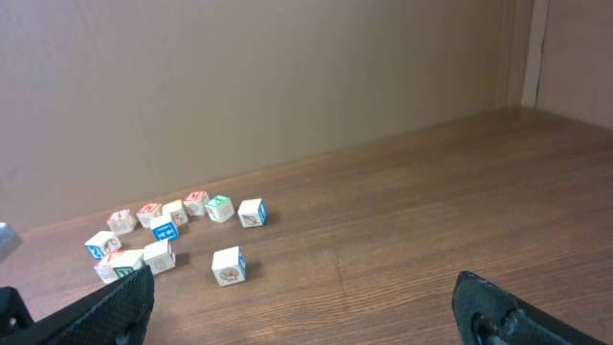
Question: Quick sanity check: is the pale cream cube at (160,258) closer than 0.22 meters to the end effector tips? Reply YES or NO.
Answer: NO

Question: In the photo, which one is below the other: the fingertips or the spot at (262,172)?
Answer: the fingertips

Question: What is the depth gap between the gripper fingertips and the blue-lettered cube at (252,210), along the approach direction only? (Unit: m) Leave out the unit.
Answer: 0.309

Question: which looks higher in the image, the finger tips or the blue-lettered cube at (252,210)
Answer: the blue-lettered cube at (252,210)

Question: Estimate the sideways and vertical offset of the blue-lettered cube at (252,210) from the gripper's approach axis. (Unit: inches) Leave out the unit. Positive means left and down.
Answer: (+3.0, +6.4)

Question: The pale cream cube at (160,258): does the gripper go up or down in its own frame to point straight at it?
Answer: down

